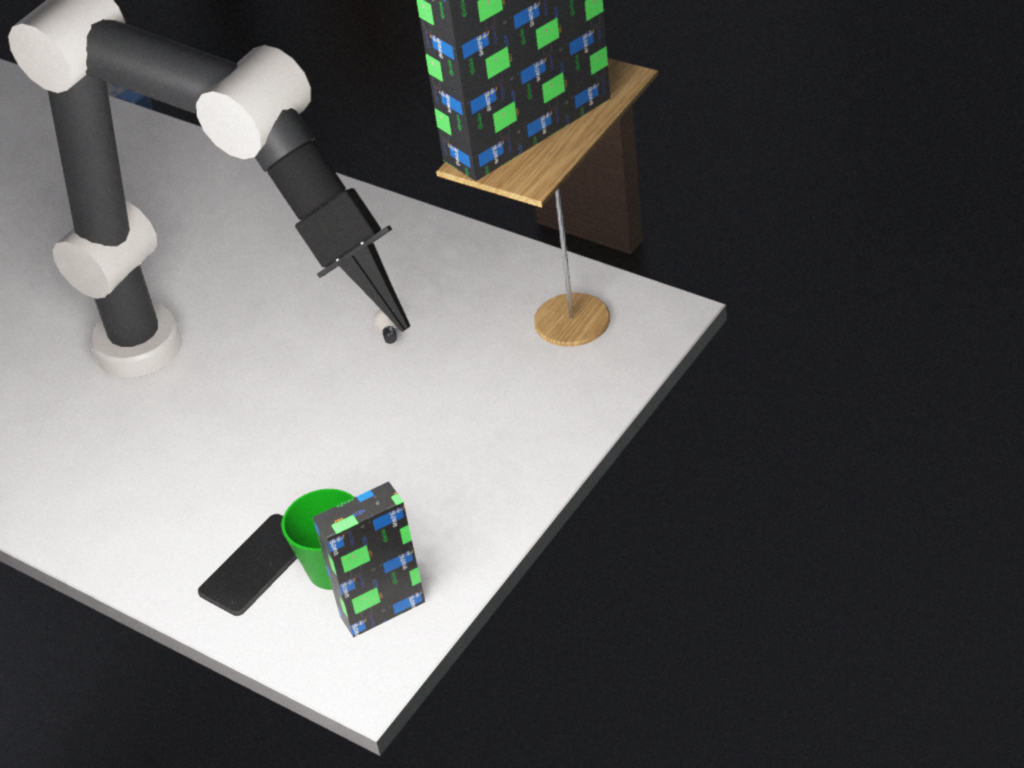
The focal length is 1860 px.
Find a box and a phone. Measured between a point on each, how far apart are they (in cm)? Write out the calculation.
Box: pixel (370, 558), depth ≈ 197.8 cm
Phone: pixel (250, 569), depth ≈ 212.0 cm
Offset across the image ≈ 15.0 cm
Depth offset = 212.0 - 197.8 = 14.2 cm
Straight-line distance = √(offset across the image² + depth offset²) = √(15.0² + 14.2²) = 20.7 cm
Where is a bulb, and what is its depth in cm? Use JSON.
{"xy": [385, 327], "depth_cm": 236.8}
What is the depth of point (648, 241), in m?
3.865
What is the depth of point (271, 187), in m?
2.643
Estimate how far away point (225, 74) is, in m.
2.025
